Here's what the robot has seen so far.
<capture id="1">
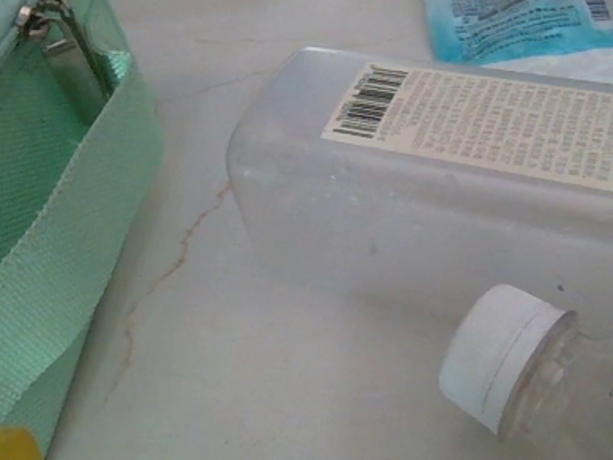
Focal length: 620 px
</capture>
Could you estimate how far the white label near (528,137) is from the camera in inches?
Estimated at 5.5 inches.
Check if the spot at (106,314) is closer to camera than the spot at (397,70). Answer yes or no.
No
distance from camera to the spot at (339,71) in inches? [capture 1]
That's 6.7 inches.
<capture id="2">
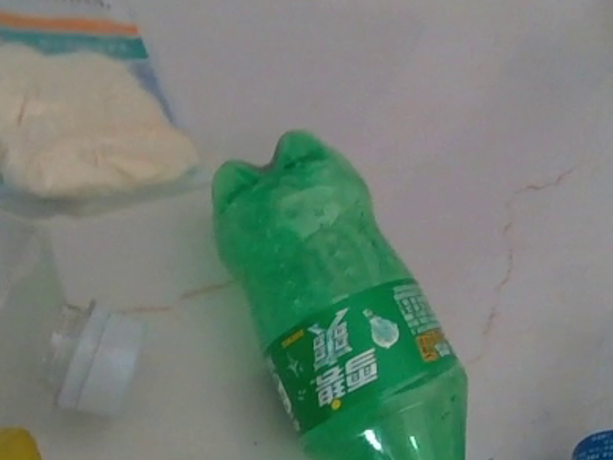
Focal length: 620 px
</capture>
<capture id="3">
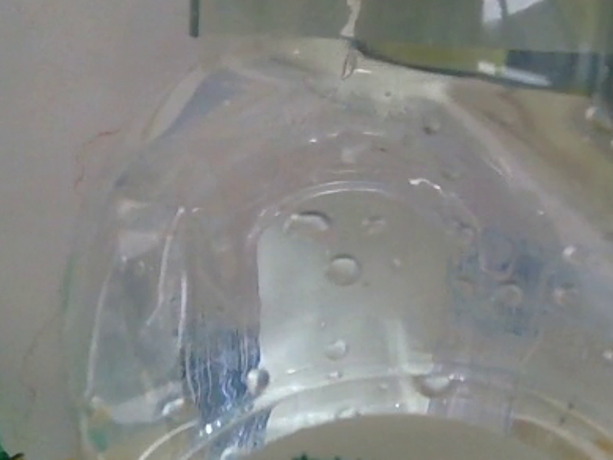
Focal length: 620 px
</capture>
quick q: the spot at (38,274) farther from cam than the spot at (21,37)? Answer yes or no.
No
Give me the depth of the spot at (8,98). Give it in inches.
Roughly 13.8 inches from the viewpoint.
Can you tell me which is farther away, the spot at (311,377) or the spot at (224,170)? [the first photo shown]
The spot at (224,170) sits farther back.
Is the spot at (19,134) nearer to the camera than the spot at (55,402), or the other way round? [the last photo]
the spot at (55,402)
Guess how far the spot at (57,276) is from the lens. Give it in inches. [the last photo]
Roughly 12.0 inches.
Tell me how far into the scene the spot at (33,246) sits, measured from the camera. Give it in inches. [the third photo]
Its depth is about 12.2 inches.
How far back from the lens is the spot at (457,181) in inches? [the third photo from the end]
5.5 inches.
